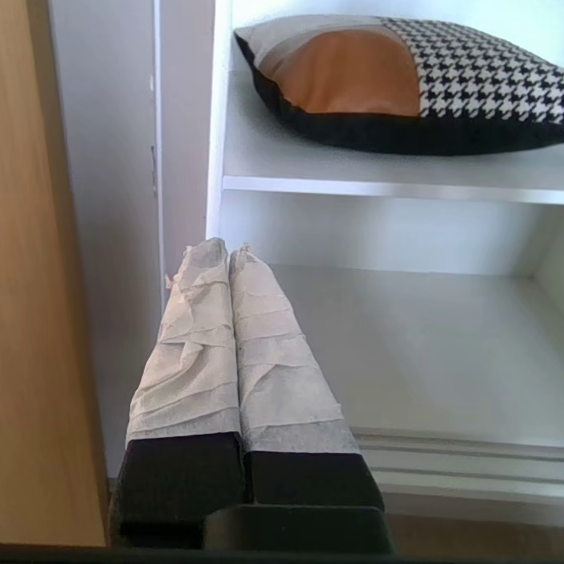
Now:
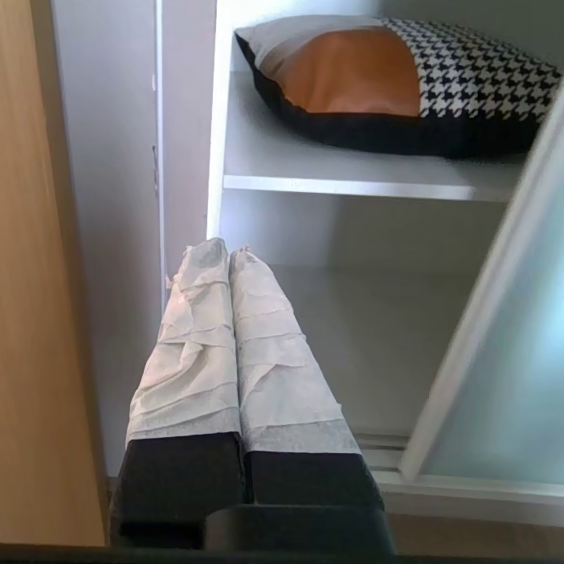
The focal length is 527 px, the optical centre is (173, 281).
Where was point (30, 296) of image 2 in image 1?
[29, 297]
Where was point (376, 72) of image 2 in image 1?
[376, 72]
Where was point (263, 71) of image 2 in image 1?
[262, 71]
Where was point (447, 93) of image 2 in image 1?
[446, 93]
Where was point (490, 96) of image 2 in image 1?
[490, 96]
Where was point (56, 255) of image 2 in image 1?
[54, 256]
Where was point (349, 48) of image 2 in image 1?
[349, 48]
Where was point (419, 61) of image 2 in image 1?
[419, 61]
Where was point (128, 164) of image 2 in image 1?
[126, 165]
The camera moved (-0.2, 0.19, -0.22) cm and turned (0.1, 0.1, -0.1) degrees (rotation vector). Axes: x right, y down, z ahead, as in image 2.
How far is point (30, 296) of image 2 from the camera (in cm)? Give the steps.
In image 1: (29, 297)
Lens distortion: small
With the camera's turn undone = (29, 297) rotated by (-0.1, -0.1, 0.1) degrees = (28, 298)
Parallax in x = 28 - 30 = -2 px, too small to triangulate
Depth by eye ≈ 48.0 cm
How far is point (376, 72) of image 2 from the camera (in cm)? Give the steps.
In image 1: (376, 72)
Lens distortion: small
With the camera's turn undone = (376, 72) rotated by (-0.1, -0.1, 0.1) degrees = (375, 74)
Parallax in y = 74 - 72 = 2 px, too small to triangulate
Depth by eye ≈ 64.3 cm
